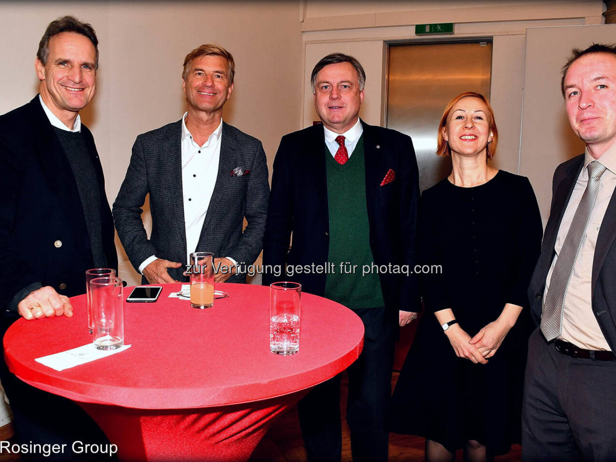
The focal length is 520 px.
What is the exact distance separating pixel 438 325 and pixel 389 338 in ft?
0.96

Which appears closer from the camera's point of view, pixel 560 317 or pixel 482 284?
pixel 560 317

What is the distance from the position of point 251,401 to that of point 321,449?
137 cm

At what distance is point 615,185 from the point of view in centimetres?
169

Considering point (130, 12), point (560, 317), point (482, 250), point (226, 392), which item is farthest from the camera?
point (130, 12)

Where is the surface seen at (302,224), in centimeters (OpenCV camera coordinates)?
(-3, -3, 240)

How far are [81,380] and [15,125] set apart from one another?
3.96 ft

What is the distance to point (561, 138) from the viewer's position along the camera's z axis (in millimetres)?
4826

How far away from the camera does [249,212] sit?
8.65 ft

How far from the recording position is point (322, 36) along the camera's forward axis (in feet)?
20.1

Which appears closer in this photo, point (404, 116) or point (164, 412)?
point (164, 412)

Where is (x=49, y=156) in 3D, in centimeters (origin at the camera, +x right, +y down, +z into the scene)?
(-99, -28, 201)

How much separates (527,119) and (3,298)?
4648 mm

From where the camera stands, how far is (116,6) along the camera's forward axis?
10.8ft

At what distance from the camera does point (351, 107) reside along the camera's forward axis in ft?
7.87

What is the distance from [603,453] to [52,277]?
2.00 m

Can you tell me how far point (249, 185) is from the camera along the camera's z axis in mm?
2643

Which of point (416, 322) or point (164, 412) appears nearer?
point (164, 412)

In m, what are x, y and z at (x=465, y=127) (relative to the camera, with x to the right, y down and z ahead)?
(0.66, -0.43, 2.17)

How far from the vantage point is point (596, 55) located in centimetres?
174

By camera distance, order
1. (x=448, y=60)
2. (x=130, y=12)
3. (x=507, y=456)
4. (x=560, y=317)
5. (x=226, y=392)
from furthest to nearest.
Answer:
(x=448, y=60) → (x=130, y=12) → (x=507, y=456) → (x=560, y=317) → (x=226, y=392)

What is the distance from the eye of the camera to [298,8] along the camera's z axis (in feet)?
19.8

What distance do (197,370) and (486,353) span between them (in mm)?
1292
